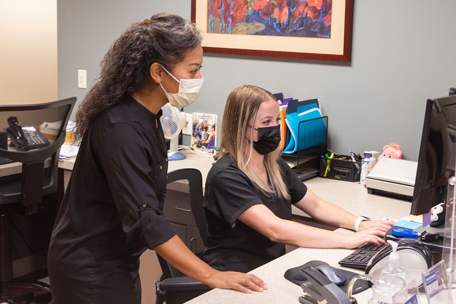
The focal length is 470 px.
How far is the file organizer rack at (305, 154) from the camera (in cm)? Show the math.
Edges: (324, 116), (303, 181)
Actual size ≈ 35.3 cm
Size in the image = √((324 − 303)² + (181 − 116)²) = 68 px
Depth = focal length × actual size ÷ size in the image = 470 × 35.3 ÷ 68 = 244.0 cm
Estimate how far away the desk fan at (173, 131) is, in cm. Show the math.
Edges: (170, 104), (170, 160)
Actual size ≈ 32.4 cm
Size in the image = 160 − 104 = 56 px
Depth = focal length × actual size ÷ size in the image = 470 × 32.4 ÷ 56 = 271.9 cm
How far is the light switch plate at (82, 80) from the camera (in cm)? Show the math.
Edges: (82, 69), (82, 88)
Actual size ≈ 14.4 cm
Size in the image = 88 − 69 = 19 px
Depth = focal length × actual size ÷ size in the image = 470 × 14.4 ÷ 19 = 356.2 cm
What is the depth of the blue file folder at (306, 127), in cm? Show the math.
Edges: (304, 105), (303, 149)
Actual size ≈ 22.1 cm
Size in the image = √((304 − 303)² + (149 − 105)²) = 44 px
Depth = focal length × actual size ÷ size in the image = 470 × 22.1 ÷ 44 = 236.1 cm
